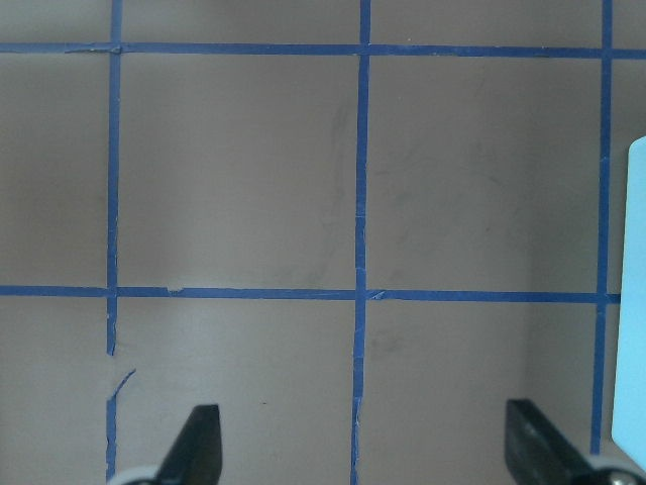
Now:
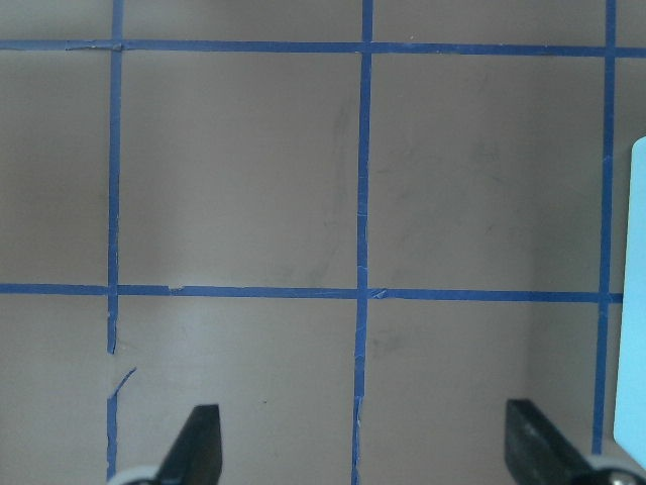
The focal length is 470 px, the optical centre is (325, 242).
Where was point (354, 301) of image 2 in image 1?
[353, 302]
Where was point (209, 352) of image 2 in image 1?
[208, 353]
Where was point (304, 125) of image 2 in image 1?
[302, 127]
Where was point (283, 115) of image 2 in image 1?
[281, 117]
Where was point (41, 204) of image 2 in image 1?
[41, 206]
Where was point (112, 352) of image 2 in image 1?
[111, 353]
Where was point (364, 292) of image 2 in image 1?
[363, 293]
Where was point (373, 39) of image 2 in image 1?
[371, 42]
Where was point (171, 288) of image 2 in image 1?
[170, 290]
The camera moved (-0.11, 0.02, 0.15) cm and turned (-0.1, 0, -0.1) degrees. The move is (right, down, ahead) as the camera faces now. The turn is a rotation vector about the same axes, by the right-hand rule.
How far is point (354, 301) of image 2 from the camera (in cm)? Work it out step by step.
Match in image 1: (353, 302)
Lens distortion: small
Corrected for the turn = (353, 302) rotated by (0.1, 0, 0.1) degrees = (353, 301)
Parallax in x = 353 - 354 = -1 px, too small to triangulate
Estimated depth ≈ 46.2 cm
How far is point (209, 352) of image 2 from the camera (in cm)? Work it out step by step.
Match in image 1: (208, 353)
Lens distortion: small
Corrected for the turn = (208, 353) rotated by (0.1, 0, 0.1) degrees = (208, 352)
Parallax in x = 208 - 209 = -1 px, too small to triangulate
Estimated depth ≈ 46.5 cm
